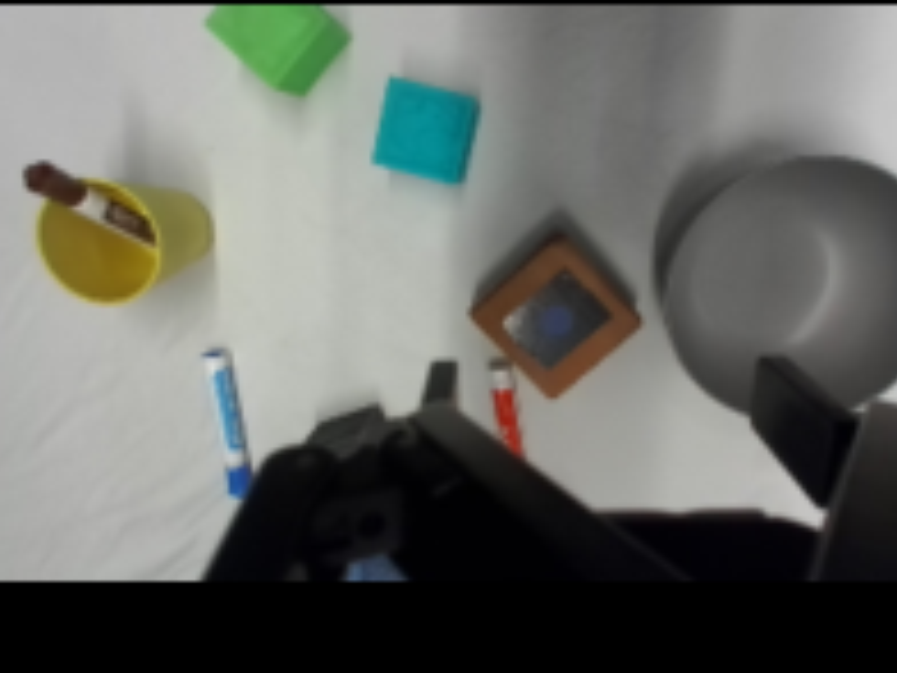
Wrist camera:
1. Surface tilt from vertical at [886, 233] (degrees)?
30°.
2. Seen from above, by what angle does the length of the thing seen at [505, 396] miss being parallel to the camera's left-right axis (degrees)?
77°.
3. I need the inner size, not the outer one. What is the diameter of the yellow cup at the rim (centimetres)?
8 centimeters.
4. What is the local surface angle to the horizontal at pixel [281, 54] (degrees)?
1°.
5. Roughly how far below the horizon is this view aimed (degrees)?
72°.
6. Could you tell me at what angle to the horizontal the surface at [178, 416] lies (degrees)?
0°.
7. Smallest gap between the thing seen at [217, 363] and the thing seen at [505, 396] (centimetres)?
21 centimeters.
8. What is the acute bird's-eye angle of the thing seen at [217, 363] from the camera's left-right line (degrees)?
86°.
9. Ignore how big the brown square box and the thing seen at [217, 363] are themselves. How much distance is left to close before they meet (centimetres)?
20 centimeters.
